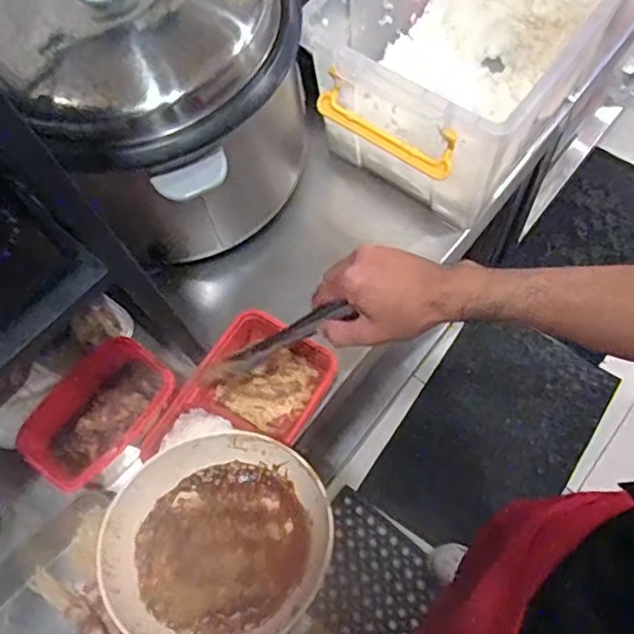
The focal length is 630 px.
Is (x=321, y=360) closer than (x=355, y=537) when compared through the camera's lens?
Yes

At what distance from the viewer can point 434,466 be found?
1.57m

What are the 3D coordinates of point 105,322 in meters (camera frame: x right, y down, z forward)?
(-0.251, 0.006, 0.782)

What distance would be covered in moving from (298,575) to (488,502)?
108.3cm

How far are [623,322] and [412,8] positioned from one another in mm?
640

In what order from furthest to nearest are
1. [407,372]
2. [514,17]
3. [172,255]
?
[407,372], [514,17], [172,255]

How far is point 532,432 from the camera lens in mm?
1586

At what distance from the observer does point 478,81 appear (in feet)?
3.08

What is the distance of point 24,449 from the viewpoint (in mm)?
708

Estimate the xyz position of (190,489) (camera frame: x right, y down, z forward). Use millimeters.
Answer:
(-126, 173, 650)

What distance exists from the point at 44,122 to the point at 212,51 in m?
0.21

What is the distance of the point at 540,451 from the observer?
157.7cm

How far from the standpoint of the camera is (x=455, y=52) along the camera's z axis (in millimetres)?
984

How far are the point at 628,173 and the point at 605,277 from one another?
5.131ft

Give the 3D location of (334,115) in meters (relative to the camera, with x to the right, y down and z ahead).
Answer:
(0.022, -0.245, 0.770)

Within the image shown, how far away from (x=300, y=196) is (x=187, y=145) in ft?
1.01

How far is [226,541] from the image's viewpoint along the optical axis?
0.61 m

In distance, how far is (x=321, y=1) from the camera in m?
0.74

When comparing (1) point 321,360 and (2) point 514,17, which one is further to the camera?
(2) point 514,17

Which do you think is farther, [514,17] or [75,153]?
[514,17]

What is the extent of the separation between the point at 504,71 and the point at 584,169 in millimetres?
1015

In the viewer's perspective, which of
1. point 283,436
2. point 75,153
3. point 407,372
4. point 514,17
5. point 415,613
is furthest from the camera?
point 407,372

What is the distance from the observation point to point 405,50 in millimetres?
938
